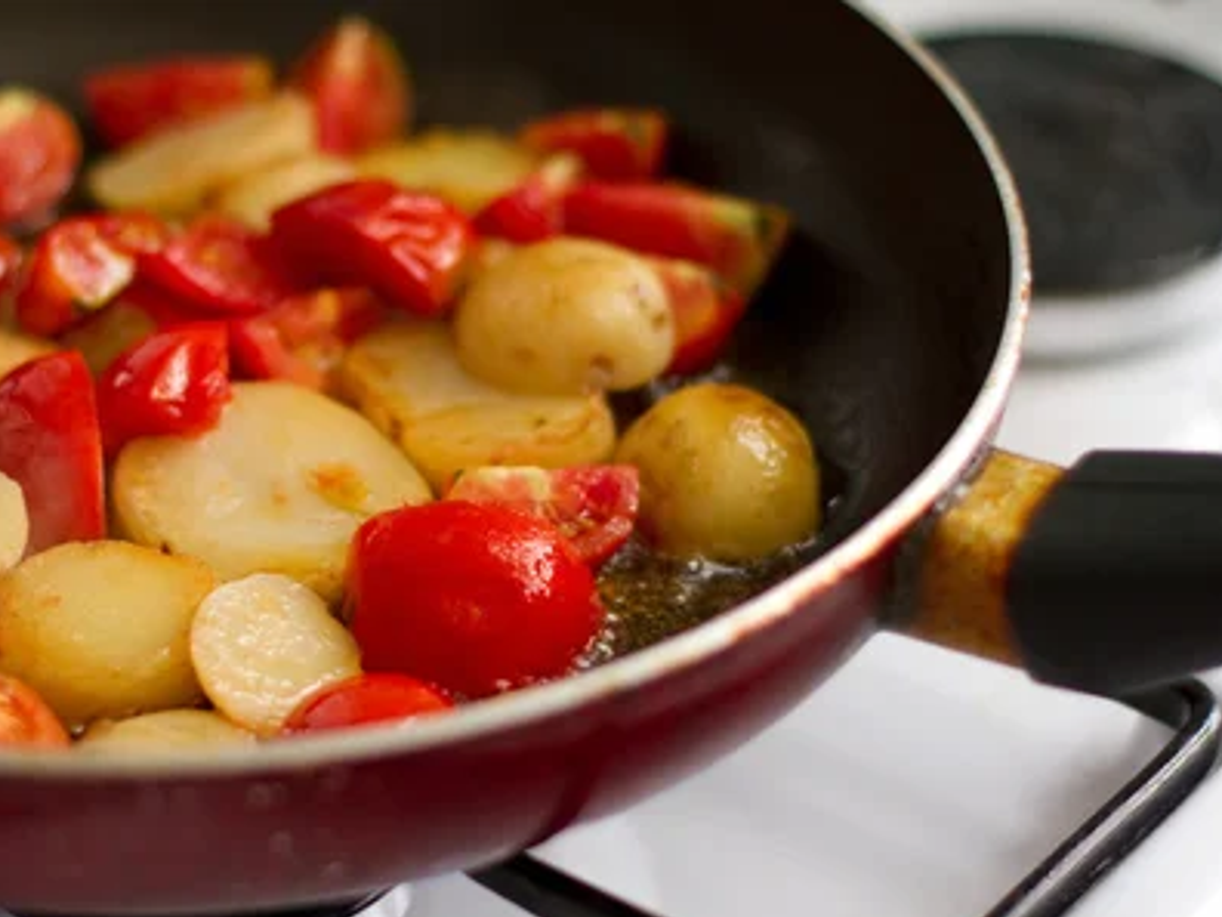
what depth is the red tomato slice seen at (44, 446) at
Depth: 51.3 centimeters.
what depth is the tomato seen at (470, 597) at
Depth: 47.3 centimeters.
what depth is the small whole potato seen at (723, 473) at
Depth: 51.6 centimeters.
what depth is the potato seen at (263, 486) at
Depth: 51.6 centimeters.
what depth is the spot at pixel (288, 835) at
Depth: 40.7 centimeters.
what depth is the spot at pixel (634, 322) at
Depth: 54.5 centimeters.
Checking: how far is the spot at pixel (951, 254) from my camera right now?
I'd say 54.4 centimeters.
